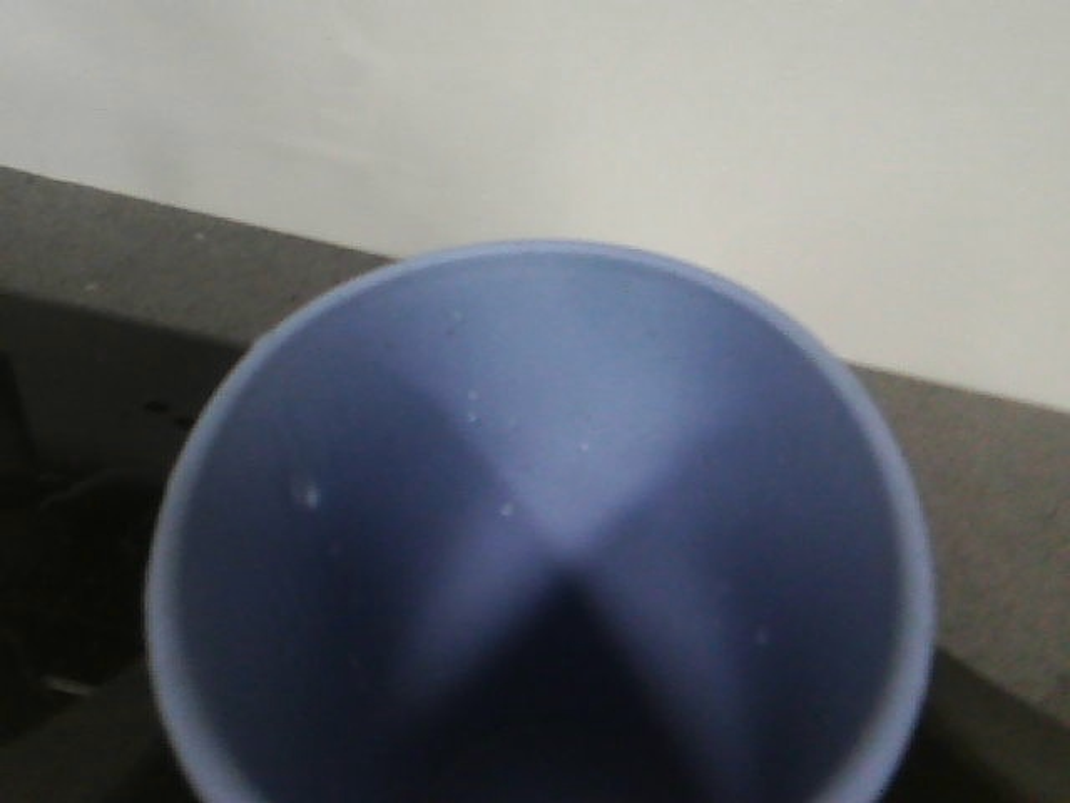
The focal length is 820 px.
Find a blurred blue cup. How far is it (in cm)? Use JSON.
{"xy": [545, 534], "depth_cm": 13.9}
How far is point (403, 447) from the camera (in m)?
0.12
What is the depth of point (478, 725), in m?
0.10
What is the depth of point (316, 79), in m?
0.38
